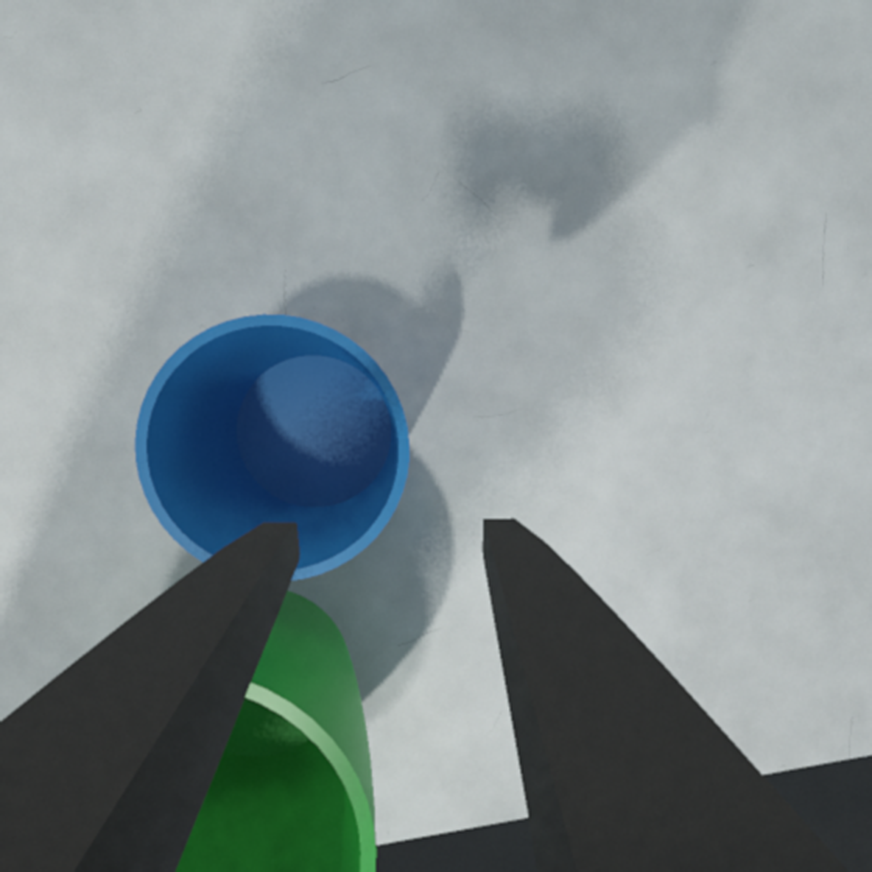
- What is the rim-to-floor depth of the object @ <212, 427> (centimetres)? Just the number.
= 9
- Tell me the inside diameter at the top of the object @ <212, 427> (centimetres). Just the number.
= 9
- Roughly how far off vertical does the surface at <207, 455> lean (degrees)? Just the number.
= 3
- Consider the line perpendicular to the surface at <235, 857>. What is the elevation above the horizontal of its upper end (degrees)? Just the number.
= 10
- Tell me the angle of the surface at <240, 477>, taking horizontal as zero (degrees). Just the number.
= 85
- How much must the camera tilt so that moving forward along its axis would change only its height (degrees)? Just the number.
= 6
